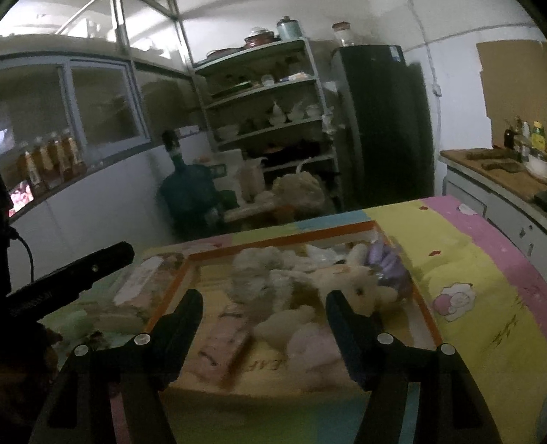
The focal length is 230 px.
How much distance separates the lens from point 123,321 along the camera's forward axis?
0.217 meters

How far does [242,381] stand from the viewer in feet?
0.562

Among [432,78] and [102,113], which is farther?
[432,78]

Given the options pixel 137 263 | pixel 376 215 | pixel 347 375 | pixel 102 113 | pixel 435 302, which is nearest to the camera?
pixel 347 375

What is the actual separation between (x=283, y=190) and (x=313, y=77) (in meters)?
1.079

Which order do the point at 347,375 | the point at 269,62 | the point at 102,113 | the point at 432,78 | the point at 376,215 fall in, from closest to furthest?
the point at 347,375, the point at 376,215, the point at 102,113, the point at 432,78, the point at 269,62

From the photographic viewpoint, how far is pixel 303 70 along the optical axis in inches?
68.41

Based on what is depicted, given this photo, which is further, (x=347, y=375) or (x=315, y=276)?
(x=315, y=276)

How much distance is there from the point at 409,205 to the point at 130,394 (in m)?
0.463

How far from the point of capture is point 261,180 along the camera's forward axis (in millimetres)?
1539

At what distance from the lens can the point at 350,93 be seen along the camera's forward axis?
1433 millimetres

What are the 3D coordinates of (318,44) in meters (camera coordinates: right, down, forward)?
(0.439, -1.686, 1.634)

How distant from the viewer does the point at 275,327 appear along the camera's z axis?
17.6 cm

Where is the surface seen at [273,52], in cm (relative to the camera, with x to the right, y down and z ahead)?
(1.5, -151.5, 160.9)

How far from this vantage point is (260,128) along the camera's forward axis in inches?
73.49

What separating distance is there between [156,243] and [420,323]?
0.996m

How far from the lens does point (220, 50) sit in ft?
4.878

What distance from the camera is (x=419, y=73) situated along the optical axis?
1.262m

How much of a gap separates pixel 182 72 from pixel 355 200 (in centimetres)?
198.7

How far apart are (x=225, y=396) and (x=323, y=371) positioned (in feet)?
0.263

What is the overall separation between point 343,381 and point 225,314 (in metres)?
0.151

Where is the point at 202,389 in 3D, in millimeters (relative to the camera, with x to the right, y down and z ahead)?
(-68, 161, 167)

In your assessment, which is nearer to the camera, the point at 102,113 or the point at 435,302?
the point at 435,302
